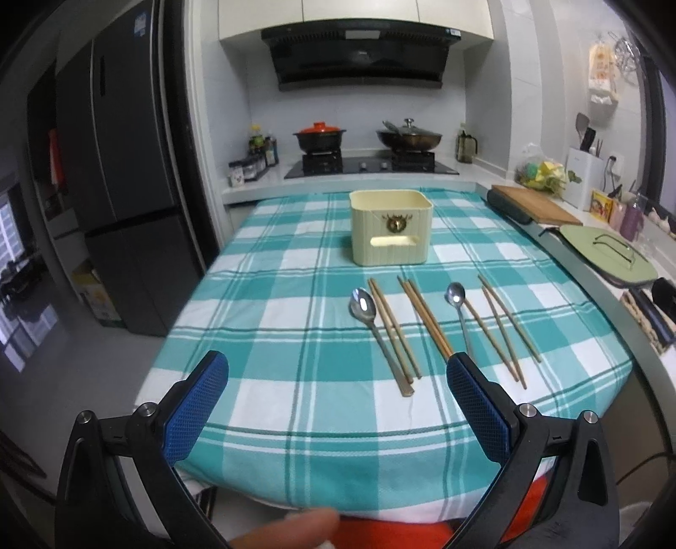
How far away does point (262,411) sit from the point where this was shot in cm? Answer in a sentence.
The distance from the camera to point (262,411) comes out to 27.8 cm.

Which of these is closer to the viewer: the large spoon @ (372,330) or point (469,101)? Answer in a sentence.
Comparing the large spoon @ (372,330) and point (469,101), the smaller distance from the camera belongs to the large spoon @ (372,330).

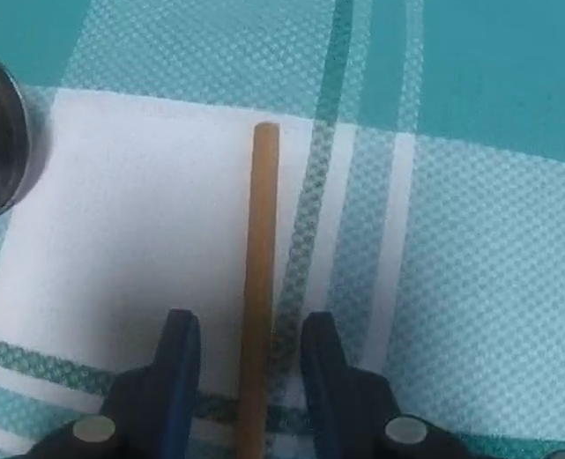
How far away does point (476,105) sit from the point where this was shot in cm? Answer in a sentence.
The distance from the camera to point (476,105) comes out to 14.3 cm.

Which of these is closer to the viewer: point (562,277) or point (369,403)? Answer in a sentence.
Comparing point (562,277) and point (369,403), the smaller distance from the camera belongs to point (369,403).

